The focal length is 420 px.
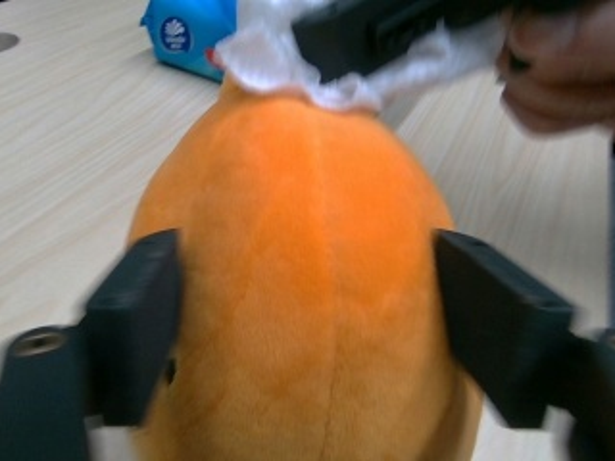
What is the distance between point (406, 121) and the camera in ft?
1.083

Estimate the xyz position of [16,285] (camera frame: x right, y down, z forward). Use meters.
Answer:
(-0.143, 0.027, 0.191)

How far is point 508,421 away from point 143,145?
0.872 ft

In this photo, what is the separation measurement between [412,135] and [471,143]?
0.144ft

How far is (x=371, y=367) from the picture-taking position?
0.082 meters

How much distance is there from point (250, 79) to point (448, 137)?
24.1 centimetres

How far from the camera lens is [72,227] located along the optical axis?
0.221 m

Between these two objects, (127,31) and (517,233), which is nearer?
(517,233)

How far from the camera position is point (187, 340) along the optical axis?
0.276 feet

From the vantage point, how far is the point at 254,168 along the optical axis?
0.089m

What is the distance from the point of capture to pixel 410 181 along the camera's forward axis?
4.00 inches

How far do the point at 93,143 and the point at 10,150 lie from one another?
2.08 inches

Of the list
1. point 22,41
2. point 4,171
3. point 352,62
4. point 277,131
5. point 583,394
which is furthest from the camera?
point 22,41

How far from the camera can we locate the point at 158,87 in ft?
1.089

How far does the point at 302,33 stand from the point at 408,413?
3.88 inches

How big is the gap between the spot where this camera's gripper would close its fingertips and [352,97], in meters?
0.049

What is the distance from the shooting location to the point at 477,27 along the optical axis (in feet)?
0.420

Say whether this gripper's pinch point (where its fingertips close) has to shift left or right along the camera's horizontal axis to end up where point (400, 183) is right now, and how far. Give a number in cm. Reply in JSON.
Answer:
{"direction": "right", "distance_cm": 2.2}

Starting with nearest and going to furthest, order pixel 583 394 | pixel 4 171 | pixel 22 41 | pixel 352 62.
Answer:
1. pixel 583 394
2. pixel 352 62
3. pixel 4 171
4. pixel 22 41

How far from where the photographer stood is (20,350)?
0.058 meters

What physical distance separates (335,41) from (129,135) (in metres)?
0.215

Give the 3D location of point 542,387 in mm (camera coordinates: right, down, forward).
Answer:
(40, 27, 75)

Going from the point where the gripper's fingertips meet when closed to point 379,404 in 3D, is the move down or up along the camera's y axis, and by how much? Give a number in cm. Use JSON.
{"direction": "down", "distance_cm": 2.6}

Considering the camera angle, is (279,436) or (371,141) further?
(371,141)

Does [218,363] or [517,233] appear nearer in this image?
[218,363]

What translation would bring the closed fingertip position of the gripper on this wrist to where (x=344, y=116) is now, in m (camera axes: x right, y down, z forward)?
(0.011, -0.039, 0.003)

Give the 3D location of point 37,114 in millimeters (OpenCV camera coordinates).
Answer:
(-200, -86, 290)
